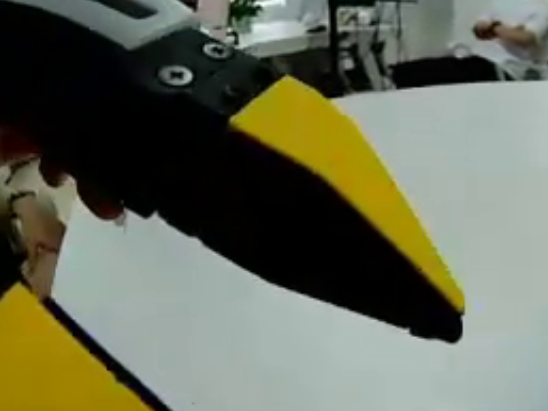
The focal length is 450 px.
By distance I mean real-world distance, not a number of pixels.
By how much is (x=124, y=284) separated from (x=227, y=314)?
0.325ft

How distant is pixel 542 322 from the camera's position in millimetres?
215

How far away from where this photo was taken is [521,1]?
1771 millimetres

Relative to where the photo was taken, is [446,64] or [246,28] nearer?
[446,64]

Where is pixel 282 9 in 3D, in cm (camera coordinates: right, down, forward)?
(-2.5, -179.2, 387.6)

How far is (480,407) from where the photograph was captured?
0.175 m

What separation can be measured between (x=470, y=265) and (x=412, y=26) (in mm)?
4172

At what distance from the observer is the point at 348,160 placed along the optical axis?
0.065 metres

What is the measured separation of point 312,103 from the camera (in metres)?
0.070

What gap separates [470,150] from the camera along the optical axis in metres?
0.454

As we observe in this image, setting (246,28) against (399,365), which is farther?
(246,28)

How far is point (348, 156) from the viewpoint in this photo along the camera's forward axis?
0.217 ft

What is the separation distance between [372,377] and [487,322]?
76 millimetres

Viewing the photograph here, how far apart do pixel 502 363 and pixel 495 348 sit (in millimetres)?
11

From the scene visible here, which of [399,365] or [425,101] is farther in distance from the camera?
[425,101]

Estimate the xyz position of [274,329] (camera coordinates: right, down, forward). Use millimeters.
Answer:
(-1, 69, 251)

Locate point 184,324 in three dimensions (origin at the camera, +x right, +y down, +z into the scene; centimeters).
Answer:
(-5.7, 7.0, 26.9)

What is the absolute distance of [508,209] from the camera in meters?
0.330

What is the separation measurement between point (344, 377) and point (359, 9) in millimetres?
2148

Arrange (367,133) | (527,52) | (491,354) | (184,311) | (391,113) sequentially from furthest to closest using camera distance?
(527,52) > (391,113) > (367,133) > (184,311) > (491,354)

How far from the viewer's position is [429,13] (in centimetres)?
385.5

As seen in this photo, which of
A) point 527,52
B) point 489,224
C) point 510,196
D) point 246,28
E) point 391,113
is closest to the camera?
point 489,224

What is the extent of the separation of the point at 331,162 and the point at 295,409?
0.167 meters
